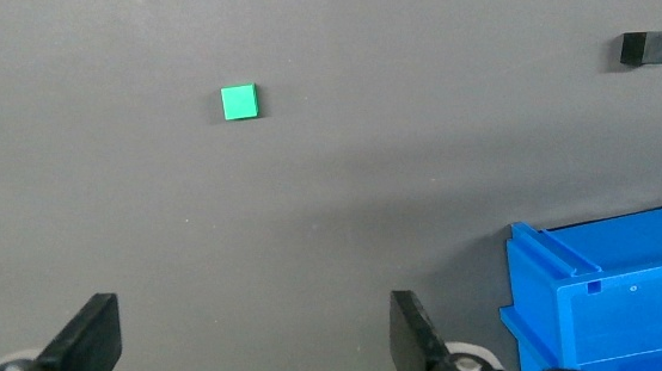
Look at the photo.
To aim the TCP right at the green cube, is that up or down in the image? up
In which direction and by how much should the end effector translate sideways to align with the green cube, in centimeters? Leave out the unit. Count left as positive. +4.0
How far should I advance the hand so its fingertips are level with the green cube, in centimeters? Leave out the unit. 35.8
